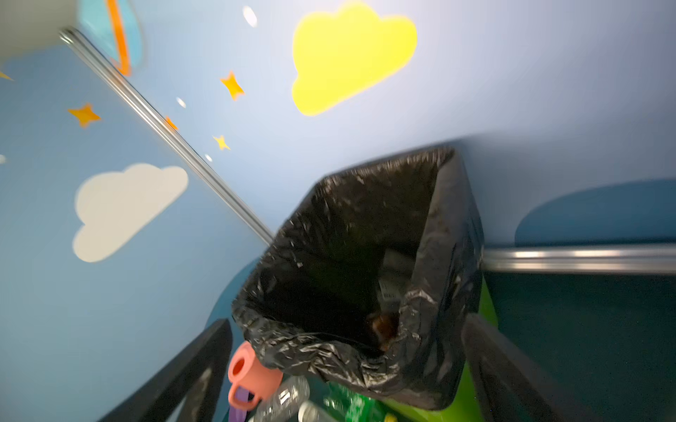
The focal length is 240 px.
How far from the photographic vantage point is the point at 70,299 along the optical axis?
1.765 feet

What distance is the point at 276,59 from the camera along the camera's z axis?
0.42 m

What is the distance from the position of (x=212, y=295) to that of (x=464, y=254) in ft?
2.57

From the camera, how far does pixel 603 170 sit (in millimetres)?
346

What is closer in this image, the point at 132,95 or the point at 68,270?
the point at 68,270

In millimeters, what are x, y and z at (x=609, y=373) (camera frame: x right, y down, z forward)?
(410, 257, 357)

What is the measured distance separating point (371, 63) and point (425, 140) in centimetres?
15.4

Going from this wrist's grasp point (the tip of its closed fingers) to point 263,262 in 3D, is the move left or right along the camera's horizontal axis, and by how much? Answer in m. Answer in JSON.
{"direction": "left", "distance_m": 0.124}

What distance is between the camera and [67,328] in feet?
1.74

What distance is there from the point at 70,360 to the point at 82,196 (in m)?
0.35

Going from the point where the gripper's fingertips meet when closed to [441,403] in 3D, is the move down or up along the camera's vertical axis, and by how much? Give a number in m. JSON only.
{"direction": "down", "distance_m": 0.156}

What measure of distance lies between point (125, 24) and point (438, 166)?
689 millimetres

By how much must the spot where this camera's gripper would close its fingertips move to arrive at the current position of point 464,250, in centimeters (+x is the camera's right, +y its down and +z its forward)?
(12.8, 0.3, 14.4)

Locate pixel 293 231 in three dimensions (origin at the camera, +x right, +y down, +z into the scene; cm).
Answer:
(-8.4, 6.4, 43.1)

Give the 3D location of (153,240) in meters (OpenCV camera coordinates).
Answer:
(-0.522, 0.121, 0.661)

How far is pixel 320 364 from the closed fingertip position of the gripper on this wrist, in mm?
148

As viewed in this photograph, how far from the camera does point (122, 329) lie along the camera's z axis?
594mm

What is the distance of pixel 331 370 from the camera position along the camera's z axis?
0.20m

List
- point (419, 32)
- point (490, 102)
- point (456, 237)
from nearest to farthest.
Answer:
point (456, 237)
point (419, 32)
point (490, 102)

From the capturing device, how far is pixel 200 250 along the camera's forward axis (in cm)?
74.4

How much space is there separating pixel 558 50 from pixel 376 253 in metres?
0.43

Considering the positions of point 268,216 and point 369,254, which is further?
point 268,216

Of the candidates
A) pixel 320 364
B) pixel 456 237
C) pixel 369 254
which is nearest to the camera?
pixel 320 364

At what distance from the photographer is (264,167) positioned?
638 mm

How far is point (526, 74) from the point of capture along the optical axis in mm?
307

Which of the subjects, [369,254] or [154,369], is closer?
[369,254]

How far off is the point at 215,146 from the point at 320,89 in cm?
39.2
